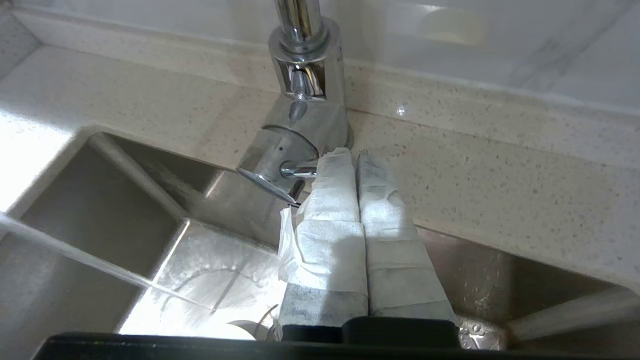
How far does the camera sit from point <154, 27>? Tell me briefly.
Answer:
Maybe 33.9 cm.
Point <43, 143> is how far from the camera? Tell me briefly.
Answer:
Estimated at 34.8 cm.
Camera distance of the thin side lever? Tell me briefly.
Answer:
The thin side lever sits about 20.9 cm away.
